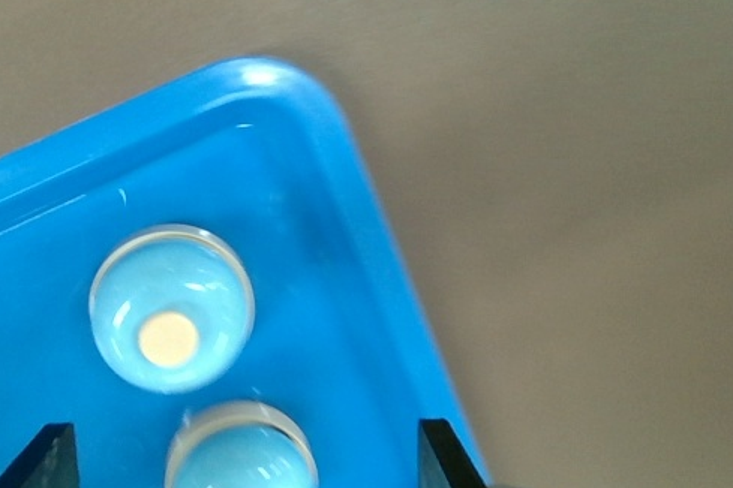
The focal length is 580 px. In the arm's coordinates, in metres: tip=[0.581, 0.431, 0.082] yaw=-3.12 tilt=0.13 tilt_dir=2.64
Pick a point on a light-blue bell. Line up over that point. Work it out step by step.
Light-blue bell: pixel (243, 485)
Where the gripper would land: (238, 358)
Error right in the picture ≈ 0.001 m
Error up in the picture ≈ -0.052 m
Picture right, in the arm's axes = (cos(yaw), sin(yaw)) = (cos(-3.12), sin(-3.12)) = (-1.000, -0.022)
Picture up, in the arm's axes = (-sin(yaw), cos(yaw)) = (0.022, -1.000)
Move = error right × picture right + error up × picture up = 0.001 × (-1.000, -0.022) + (-0.052) × (0.022, -1.000) = (-0.002, 0.052) m
New position = tip + move = (0.581, 0.431) + (-0.002, 0.052) = (0.579, 0.483) m
Distance to move = √((-0.002)² + 0.052²) = 0.052 m
Lined up before the move (within 0.02 m)? 0.052 ≥ 0.02, so no
